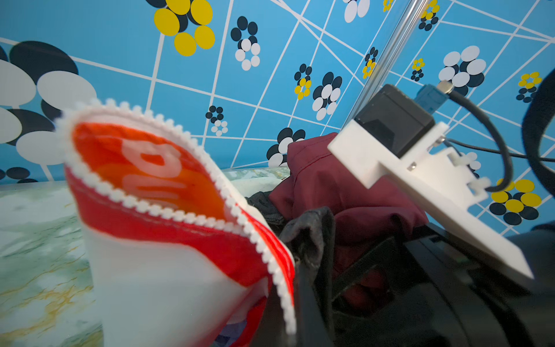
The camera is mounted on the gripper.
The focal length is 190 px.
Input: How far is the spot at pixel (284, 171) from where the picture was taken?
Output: 57.7 cm
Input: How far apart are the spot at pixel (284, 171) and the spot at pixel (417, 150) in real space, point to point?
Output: 49.2 cm
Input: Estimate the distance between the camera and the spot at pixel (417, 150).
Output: 9.2 cm
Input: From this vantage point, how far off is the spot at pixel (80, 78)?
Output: 27.3 cm
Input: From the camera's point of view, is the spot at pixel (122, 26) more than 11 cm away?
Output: Yes
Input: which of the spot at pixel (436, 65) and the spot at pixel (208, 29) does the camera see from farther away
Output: The spot at pixel (436, 65)
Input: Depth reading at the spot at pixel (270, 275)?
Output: 8.6 cm
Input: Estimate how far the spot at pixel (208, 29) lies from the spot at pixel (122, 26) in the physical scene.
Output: 11.6 cm
